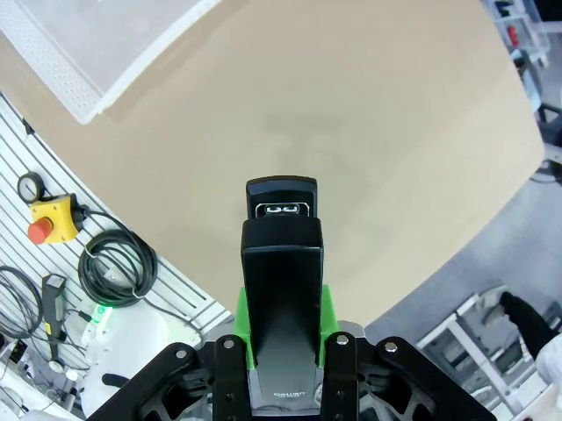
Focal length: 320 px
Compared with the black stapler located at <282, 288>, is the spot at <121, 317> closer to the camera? No.
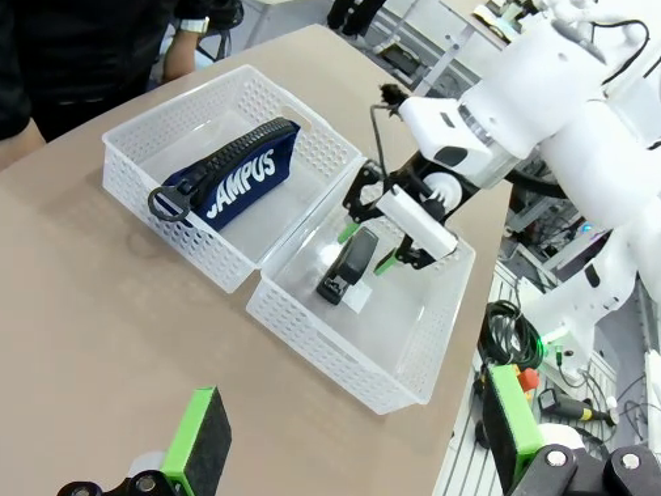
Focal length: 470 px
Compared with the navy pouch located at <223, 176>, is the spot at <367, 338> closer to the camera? No.
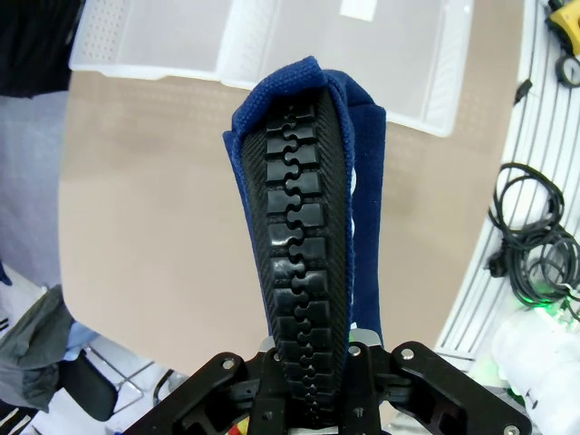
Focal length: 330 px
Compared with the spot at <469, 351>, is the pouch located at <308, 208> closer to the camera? Yes.
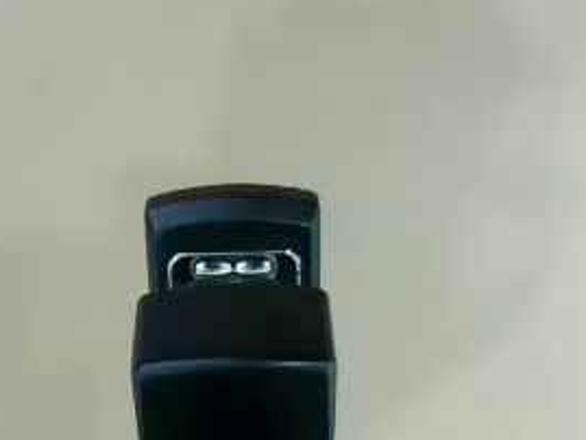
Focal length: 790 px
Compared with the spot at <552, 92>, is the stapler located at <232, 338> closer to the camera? Yes.
